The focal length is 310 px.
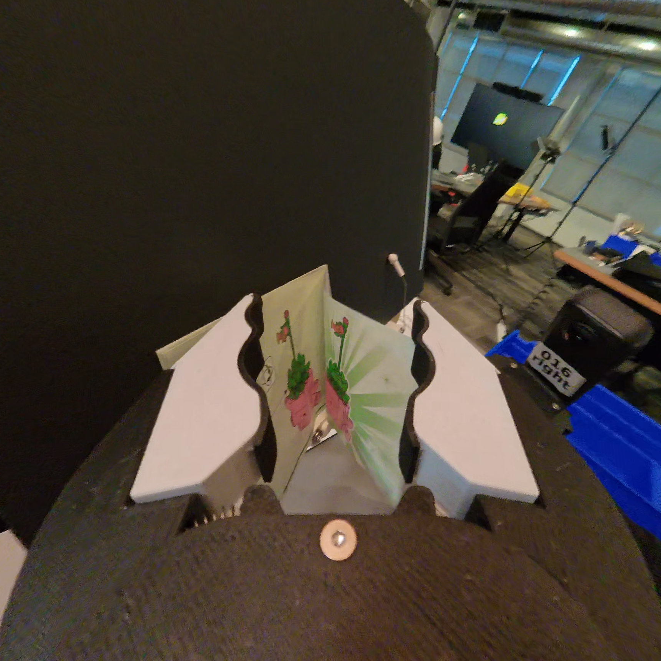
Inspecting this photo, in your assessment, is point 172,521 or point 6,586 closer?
point 172,521

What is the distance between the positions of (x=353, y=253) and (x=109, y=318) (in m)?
0.185

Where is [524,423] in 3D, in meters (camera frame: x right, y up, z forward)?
(0.047, -0.022, 0.073)

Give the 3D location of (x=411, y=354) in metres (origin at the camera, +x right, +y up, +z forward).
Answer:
(0.043, -0.012, 0.159)

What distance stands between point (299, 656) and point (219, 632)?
11 mm

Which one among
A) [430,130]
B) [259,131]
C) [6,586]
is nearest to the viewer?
[259,131]

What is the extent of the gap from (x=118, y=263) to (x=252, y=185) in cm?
7.2

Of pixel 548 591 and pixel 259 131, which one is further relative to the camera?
pixel 259 131

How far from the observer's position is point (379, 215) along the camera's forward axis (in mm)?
283

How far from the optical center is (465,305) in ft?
8.400

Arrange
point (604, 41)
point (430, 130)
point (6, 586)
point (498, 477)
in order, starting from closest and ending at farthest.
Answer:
point (498, 477), point (6, 586), point (430, 130), point (604, 41)

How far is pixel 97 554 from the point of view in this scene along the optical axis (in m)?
0.054

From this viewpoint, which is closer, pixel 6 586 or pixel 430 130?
pixel 6 586

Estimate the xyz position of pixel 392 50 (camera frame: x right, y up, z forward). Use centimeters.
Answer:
(5.0, 22.2, 24.1)

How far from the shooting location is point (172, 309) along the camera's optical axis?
5.02 inches

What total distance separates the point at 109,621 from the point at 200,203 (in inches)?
5.05

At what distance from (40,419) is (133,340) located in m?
0.034

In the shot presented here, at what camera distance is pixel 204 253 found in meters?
0.135

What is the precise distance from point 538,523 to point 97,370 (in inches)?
5.17

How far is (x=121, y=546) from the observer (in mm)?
54

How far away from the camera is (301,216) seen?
0.617 ft

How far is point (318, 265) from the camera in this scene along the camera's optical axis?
0.697 ft

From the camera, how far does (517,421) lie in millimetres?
74
